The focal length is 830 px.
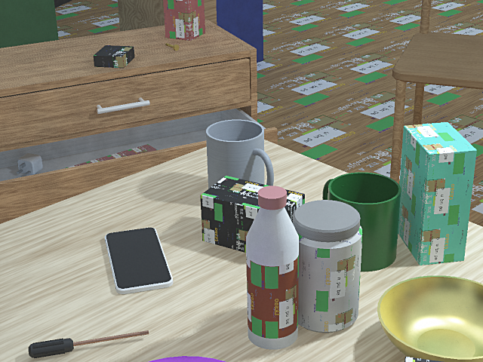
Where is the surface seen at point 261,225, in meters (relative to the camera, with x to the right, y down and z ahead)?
(0.021, 0.046, 0.865)

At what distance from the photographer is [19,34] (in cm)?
254.3

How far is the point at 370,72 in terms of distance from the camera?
12.105 ft

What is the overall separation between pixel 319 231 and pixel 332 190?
0.201 m

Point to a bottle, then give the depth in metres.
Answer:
(272, 273), 0.874 metres

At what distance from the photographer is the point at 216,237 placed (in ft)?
3.672

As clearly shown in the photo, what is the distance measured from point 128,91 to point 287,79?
1.868m

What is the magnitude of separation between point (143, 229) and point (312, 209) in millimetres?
314

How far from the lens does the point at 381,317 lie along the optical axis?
88.9 cm

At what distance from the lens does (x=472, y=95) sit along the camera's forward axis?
3398mm

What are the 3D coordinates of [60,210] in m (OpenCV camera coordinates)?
(-0.267, 0.043, 1.226)

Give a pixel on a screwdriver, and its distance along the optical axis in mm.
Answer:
(69, 345), 912 mm

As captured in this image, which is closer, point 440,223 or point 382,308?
point 382,308

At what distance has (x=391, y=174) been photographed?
2.418m

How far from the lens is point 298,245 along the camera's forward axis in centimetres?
88.4

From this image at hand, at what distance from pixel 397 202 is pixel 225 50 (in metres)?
0.981

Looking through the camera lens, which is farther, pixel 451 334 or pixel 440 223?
pixel 440 223

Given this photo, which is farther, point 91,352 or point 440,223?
point 440,223

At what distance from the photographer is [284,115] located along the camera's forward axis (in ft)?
10.620
